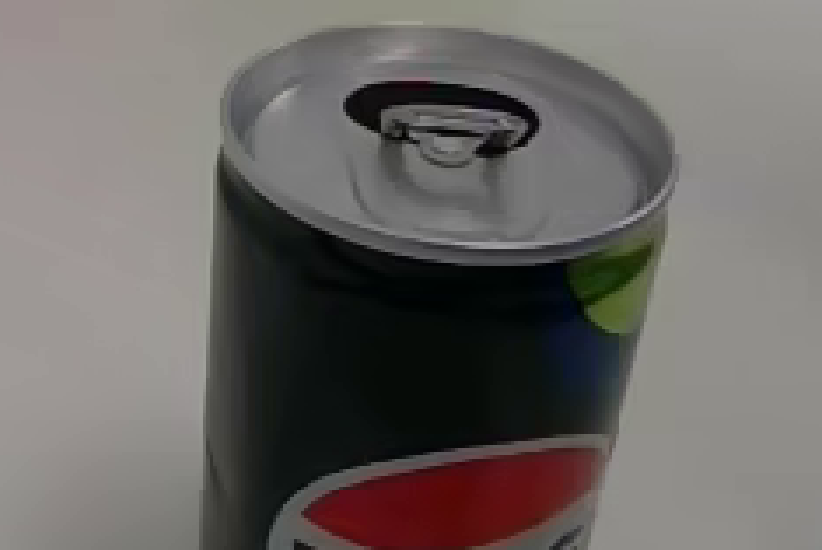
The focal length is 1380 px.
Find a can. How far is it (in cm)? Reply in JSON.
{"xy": [438, 436], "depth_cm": 14.9}
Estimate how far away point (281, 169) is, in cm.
15.3
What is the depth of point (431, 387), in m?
0.15
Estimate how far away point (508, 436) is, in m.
0.15
